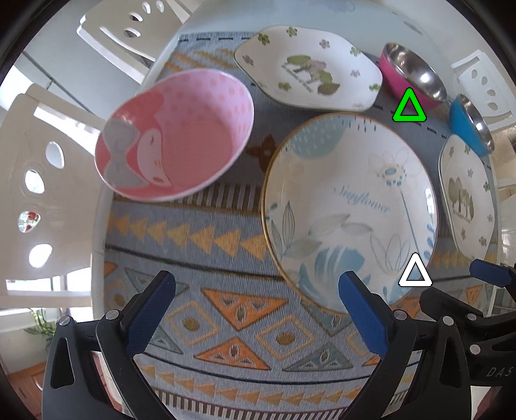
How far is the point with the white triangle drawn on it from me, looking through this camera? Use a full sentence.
The camera sees the point with the white triangle drawn on it at a depth of 0.147 metres.
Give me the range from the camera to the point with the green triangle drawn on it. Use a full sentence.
By my estimate, the point with the green triangle drawn on it is 0.174 metres from the camera.
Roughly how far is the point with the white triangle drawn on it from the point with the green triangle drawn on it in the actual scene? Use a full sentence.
A string stretched from the point with the white triangle drawn on it to the point with the green triangle drawn on it would measure 0.210 metres.
